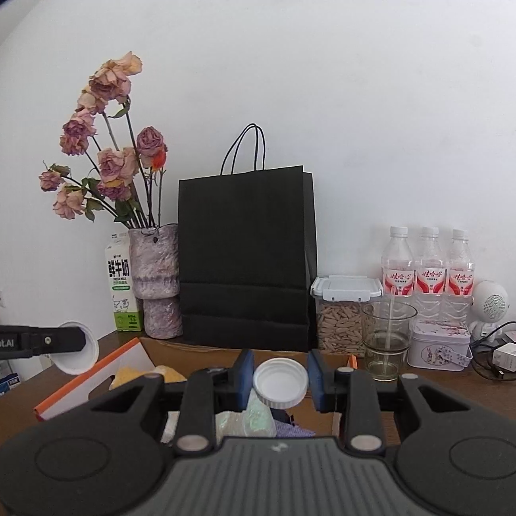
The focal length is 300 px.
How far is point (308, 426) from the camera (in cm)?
33.3
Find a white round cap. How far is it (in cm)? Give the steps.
Pixel: (280, 380)
Edge pixels: (280, 357), (280, 409)
Apparent size = 409 - 357 = 52 px
Real size: about 2.2 cm
Distance = focal length * real size / apparent size = 300 * 2.2 / 52 = 12.7 cm
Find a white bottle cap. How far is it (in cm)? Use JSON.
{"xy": [395, 230], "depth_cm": 49.8}
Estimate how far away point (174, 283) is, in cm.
58.1
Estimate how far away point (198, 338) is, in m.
0.573
